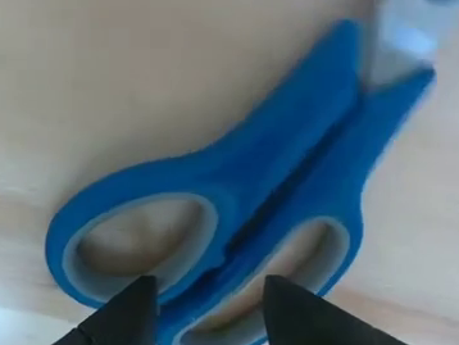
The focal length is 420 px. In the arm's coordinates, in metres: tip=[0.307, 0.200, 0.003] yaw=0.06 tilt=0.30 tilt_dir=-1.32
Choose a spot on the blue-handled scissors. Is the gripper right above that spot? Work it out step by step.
Blue-handled scissors: at (237, 248)
Going straight down, the gripper lands at: (209, 282)
Gap right in the image ≈ 0.008 m
Gap up in the image ≈ 0.009 m
Image right, in the arm's axes = (cos(yaw), sin(yaw)) = (cos(0.06), sin(0.06)) = (0.998, 0.060)
Image up, in the arm's axes = (-sin(yaw), cos(yaw)) = (-0.060, 0.998)
Move = gap right × image right + gap up × image up = 0.008 × (0.998, 0.060) + 0.009 × (-0.060, 0.998) = (0.007, 0.009) m
Target = tip + move = (0.307, 0.200) + (0.007, 0.009) = (0.314, 0.209) m
Distance to move = √(0.007² + 0.009²) = 0.011 m
Lined up (within 0.02 m)? 0.011 < 0.02, so yes
